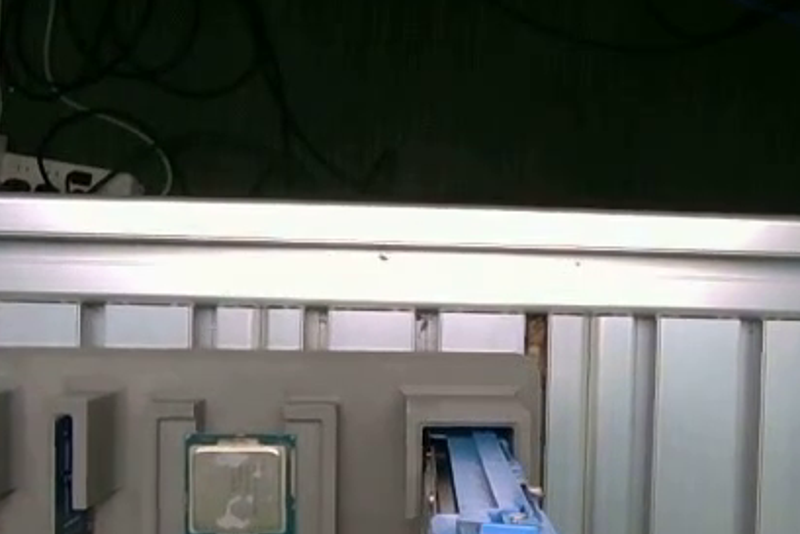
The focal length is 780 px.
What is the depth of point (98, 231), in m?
0.271
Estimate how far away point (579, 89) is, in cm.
112.8
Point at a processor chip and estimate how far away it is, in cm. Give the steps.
Pixel: (241, 503)
Opposite edges: (188, 489), (292, 489)
Span in pixels = 292 - 188 = 104 px
Real span: about 3.5 cm
Distance = focal length * real span / span in pixels = 780 * 3.5 / 104 = 26.2 cm
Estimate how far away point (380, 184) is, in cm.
111.6
